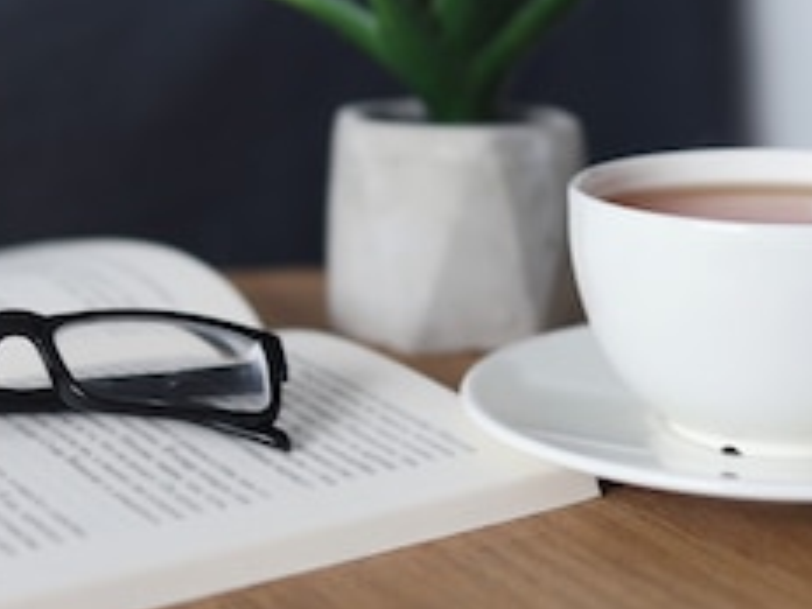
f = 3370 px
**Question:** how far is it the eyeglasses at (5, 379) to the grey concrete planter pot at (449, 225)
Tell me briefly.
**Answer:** Somewhere around 0.154 m.

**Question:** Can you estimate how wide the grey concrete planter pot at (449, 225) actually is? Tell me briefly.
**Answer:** Just about 0.076 m.

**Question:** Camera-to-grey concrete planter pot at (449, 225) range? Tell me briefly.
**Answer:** About 0.980 m.

